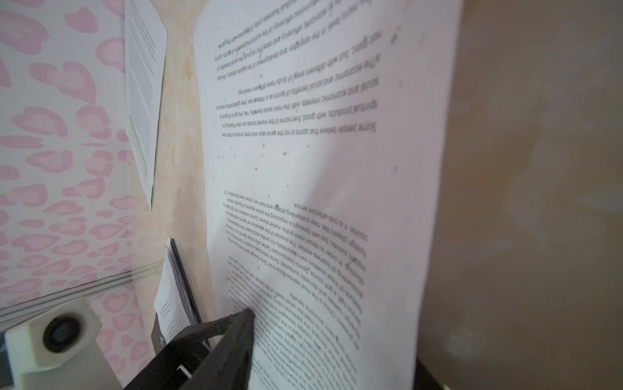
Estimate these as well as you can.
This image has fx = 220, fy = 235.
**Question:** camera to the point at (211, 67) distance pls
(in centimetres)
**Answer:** around 17.0 cm

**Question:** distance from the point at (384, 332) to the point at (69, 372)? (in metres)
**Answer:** around 0.203 m

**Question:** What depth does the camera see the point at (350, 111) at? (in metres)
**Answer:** around 0.088 m

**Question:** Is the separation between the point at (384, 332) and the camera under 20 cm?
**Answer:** yes

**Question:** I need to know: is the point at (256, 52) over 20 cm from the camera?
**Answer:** no

